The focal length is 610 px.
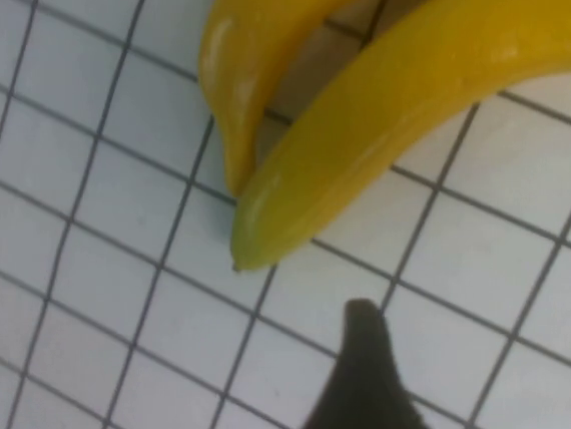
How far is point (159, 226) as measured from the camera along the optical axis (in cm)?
27.4

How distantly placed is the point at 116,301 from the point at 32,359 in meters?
0.058

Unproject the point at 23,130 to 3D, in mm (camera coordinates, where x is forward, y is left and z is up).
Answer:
(286, 122, 39)

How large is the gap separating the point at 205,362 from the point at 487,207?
0.140m

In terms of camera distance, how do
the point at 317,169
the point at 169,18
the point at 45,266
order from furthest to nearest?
the point at 45,266 → the point at 169,18 → the point at 317,169

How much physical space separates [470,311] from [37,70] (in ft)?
0.715

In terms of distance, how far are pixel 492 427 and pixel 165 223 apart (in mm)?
162

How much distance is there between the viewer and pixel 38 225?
289 millimetres

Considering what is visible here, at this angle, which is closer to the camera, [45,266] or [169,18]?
[169,18]

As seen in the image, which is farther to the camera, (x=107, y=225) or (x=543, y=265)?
(x=107, y=225)

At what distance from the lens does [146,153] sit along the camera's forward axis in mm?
273

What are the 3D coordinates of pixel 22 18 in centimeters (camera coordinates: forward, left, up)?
(28.1, 12.0, 8.9)

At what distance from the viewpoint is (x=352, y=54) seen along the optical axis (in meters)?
0.245

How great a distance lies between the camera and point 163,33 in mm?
265

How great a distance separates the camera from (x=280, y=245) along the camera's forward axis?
22.9 centimetres

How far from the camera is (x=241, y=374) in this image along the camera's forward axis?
0.272 meters

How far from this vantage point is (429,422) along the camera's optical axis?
0.251 metres

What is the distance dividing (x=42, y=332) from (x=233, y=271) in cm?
10.6

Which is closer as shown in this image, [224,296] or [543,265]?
[543,265]

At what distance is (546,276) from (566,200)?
0.029 meters

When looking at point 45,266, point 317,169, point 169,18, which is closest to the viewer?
point 317,169

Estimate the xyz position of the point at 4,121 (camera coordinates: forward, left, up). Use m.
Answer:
(0.288, 0.132, 0.043)

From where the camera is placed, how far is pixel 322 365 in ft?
0.859
